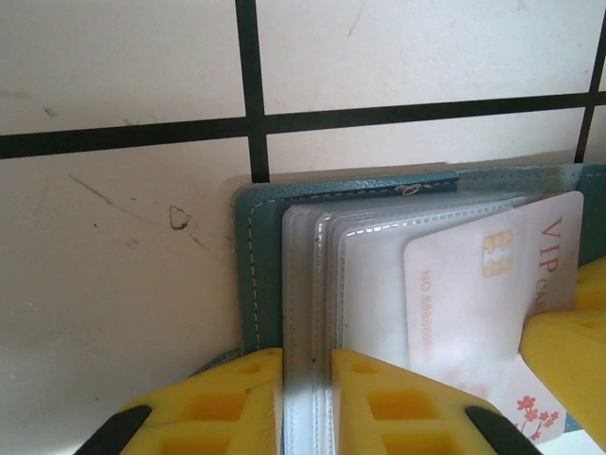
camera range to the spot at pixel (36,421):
8.2 cm
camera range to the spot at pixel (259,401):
6.5 cm
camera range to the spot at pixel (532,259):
10.1 cm
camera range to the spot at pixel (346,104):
8.3 cm
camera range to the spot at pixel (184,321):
8.6 cm
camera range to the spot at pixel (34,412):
8.1 cm
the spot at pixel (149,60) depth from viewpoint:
6.8 cm
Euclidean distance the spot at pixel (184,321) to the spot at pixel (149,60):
5.5 cm
